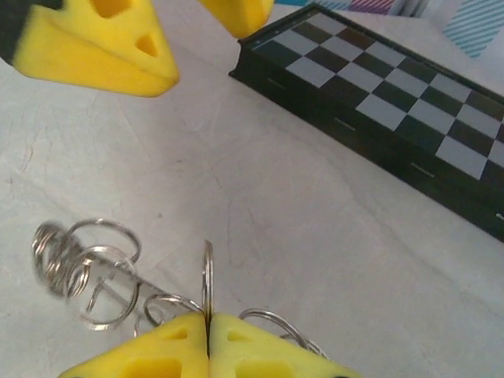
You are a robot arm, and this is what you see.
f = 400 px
Q: Report fingertip-to-black-and-grey checkerboard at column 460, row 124 range.
A: around 399 mm
